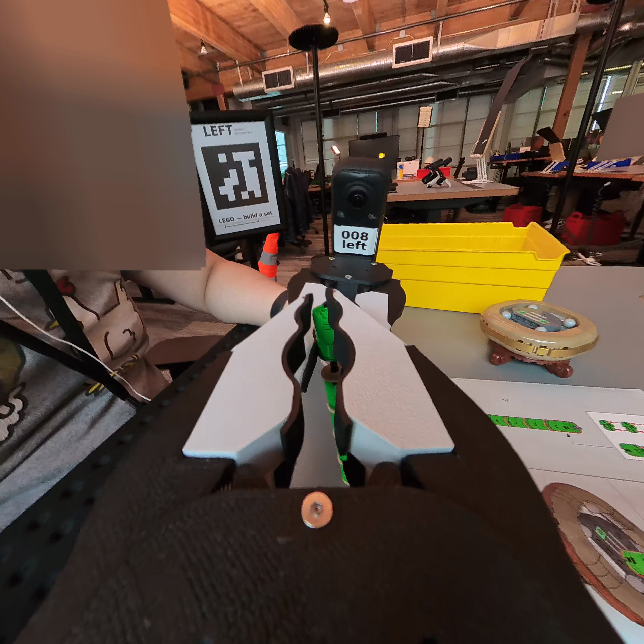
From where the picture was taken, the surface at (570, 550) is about 15.5 centimetres away.
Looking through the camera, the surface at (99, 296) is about 29.2 centimetres away.
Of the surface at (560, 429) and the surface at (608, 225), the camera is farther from the surface at (608, 225).
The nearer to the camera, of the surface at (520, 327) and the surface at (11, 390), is the surface at (11, 390).
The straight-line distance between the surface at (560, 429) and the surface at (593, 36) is 767.7 centimetres.
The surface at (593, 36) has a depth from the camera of 445.1 centimetres.
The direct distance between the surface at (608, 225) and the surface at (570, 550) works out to 407.2 centimetres.
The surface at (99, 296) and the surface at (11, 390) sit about 11.4 centimetres from each other.
